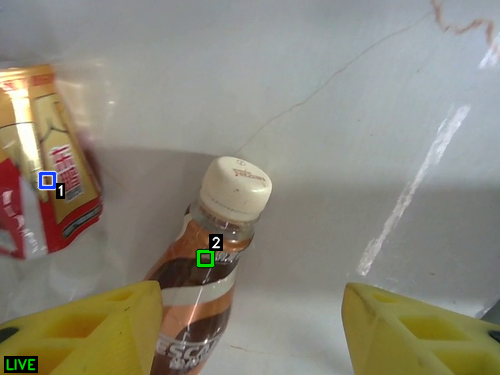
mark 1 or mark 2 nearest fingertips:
Mark 2.
